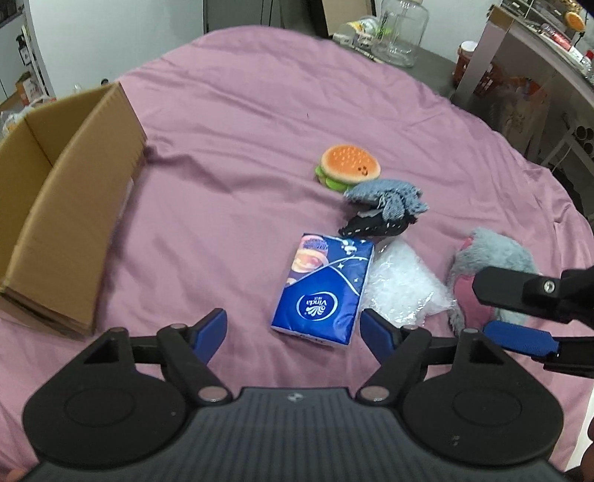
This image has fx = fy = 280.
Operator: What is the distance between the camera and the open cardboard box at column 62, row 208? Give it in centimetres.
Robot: 12.8 centimetres
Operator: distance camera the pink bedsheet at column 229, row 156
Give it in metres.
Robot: 0.252 metres
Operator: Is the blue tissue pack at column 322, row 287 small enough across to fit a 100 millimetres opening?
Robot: Yep
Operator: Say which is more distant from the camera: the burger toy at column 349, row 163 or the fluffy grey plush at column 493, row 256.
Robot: The burger toy
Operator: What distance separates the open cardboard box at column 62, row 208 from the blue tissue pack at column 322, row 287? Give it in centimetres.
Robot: 17.5 centimetres
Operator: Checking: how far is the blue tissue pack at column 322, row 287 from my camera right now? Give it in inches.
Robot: 6.6 inches
